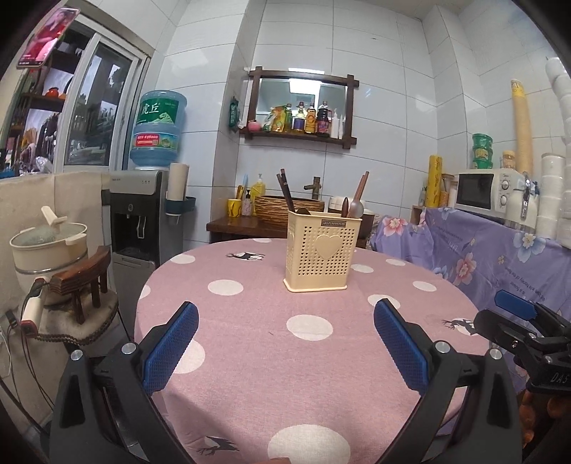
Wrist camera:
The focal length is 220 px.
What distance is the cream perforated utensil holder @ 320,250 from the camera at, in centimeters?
41.7 cm
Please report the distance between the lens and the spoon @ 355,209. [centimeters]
44.1 cm
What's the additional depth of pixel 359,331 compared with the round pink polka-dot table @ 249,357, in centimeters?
7.0 cm
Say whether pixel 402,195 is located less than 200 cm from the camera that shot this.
yes
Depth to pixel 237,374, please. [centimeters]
20.6 cm
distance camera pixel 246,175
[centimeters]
139.4 cm
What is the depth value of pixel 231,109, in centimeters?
107.0 cm
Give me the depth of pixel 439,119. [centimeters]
120.5 cm
